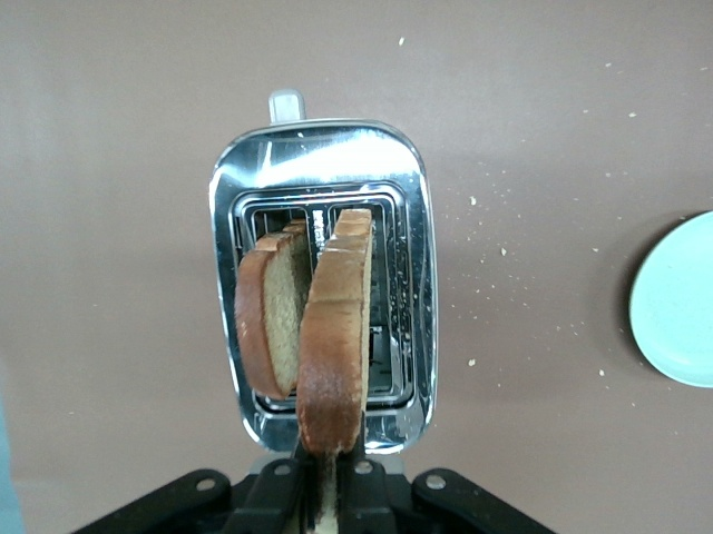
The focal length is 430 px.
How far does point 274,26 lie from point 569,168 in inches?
13.36

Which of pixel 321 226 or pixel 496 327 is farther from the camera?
pixel 496 327

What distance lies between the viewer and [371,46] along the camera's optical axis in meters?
0.436

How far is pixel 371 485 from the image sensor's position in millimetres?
109

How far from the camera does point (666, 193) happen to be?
45.6cm

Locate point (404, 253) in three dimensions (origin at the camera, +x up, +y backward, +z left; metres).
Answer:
(0.013, -0.294, -0.030)

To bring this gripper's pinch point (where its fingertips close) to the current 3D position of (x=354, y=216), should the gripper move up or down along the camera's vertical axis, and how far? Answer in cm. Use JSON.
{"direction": "up", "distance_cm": 8.8}

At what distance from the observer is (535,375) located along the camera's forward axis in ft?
1.646

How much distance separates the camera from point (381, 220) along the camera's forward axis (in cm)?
29.6

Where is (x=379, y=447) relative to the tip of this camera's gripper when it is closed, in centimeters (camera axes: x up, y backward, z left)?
(-7.1, -16.2, -2.5)

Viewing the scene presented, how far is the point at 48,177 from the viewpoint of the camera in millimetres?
471

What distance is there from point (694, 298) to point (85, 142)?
68.7 cm

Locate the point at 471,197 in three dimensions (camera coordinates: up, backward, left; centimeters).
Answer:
(8.0, -46.3, -12.0)

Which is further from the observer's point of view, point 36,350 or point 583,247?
point 36,350

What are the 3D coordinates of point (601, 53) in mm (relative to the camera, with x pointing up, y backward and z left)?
(220, -431, -243)

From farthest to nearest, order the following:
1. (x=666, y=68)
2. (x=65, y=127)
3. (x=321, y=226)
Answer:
(x=65, y=127) > (x=666, y=68) > (x=321, y=226)

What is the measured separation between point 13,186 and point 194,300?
23.3 centimetres

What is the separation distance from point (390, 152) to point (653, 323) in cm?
38.8

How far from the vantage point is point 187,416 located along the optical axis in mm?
525

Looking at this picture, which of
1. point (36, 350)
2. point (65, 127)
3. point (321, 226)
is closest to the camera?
point (321, 226)

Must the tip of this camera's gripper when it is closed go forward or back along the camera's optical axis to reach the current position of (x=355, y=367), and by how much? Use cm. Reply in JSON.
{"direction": "back", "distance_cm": 3.8}

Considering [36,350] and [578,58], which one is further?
[36,350]

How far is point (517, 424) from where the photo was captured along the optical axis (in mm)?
515

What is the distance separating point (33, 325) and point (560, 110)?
640 mm

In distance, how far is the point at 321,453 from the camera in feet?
0.423

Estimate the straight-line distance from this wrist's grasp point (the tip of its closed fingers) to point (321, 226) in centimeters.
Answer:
15.8

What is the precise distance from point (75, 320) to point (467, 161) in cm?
48.4
